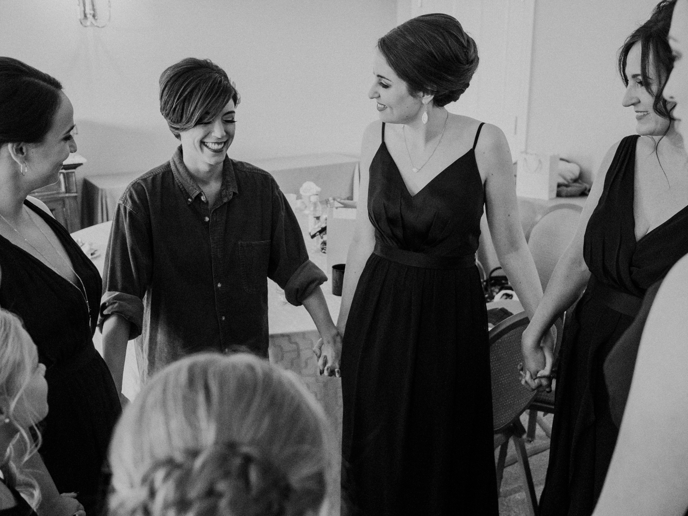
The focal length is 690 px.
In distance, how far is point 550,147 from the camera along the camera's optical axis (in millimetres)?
5398

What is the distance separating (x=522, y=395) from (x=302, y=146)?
4894 mm

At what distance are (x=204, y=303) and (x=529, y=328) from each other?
3.02 ft

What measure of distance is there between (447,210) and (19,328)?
3.85 feet

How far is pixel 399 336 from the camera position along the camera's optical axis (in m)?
2.03

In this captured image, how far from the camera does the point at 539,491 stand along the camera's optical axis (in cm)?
287

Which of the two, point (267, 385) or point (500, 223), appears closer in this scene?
point (267, 385)

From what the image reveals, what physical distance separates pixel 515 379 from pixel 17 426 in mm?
1508

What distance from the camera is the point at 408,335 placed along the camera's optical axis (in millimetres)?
2012

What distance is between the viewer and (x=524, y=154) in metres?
4.90

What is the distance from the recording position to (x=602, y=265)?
1.67 metres

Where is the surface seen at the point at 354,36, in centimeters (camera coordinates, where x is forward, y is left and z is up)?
(671, -11, 215)

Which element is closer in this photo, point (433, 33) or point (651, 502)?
point (651, 502)

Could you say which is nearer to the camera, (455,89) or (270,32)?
(455,89)

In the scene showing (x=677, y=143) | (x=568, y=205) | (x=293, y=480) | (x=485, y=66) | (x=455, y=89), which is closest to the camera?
(x=293, y=480)

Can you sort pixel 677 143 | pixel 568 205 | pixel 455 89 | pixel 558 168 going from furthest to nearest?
pixel 558 168 > pixel 568 205 > pixel 455 89 > pixel 677 143

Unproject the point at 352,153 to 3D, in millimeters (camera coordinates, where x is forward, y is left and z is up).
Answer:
(7015, -90, 1063)

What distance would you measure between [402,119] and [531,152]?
122 inches

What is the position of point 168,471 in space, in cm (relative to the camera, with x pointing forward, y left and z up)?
(67, 17, -21)

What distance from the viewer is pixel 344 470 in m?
2.20

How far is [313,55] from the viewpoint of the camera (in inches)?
257

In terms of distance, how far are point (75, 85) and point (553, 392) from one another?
14.7 ft

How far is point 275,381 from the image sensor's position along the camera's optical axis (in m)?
0.74
